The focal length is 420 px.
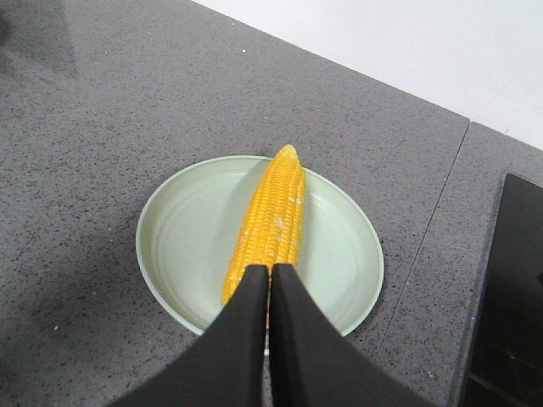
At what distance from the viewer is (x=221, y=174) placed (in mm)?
393

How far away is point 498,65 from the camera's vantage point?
1.803 feet

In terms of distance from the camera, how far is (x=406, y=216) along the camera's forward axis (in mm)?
425

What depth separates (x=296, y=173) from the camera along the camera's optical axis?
1.183 feet

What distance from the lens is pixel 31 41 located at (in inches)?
21.01

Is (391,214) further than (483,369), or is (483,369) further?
(391,214)

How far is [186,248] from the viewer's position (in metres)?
0.336

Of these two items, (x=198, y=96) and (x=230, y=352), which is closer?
(x=230, y=352)

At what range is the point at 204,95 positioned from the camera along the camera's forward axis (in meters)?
0.518

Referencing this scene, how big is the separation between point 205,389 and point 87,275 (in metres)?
0.282

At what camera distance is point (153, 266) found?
1.005 feet

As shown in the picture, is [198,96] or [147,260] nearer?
[147,260]

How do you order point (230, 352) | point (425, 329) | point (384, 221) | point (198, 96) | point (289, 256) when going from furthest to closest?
point (198, 96) → point (384, 221) → point (425, 329) → point (289, 256) → point (230, 352)

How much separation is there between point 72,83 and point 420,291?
42.8 centimetres

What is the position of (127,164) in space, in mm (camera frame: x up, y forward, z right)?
(23, 406, -135)

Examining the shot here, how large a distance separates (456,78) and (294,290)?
1.875 ft

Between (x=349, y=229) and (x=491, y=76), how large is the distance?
344 millimetres

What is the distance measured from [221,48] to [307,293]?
571 mm

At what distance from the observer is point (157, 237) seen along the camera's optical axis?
328mm

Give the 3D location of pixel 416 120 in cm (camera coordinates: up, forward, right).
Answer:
(9.1, 57.0, 20.0)

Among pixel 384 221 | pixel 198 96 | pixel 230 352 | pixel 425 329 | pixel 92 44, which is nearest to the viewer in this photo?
pixel 230 352

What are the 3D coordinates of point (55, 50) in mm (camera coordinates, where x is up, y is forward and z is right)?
(172, 529, -265)

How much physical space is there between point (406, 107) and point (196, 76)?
0.963 ft
